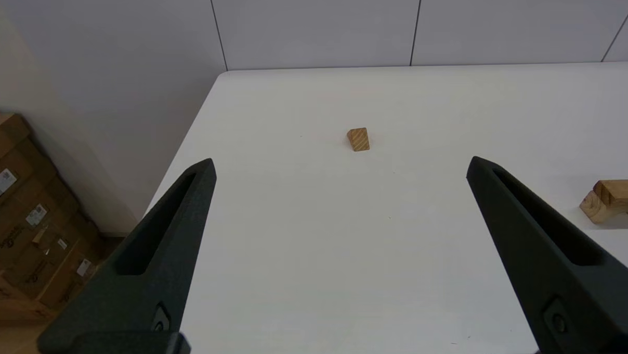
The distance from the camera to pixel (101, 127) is 89.3 cm.
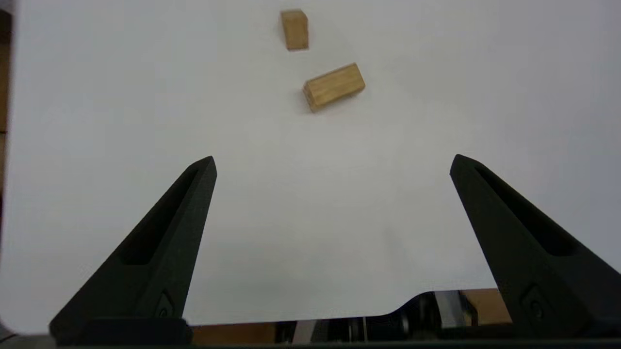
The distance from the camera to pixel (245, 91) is 34.4 cm.
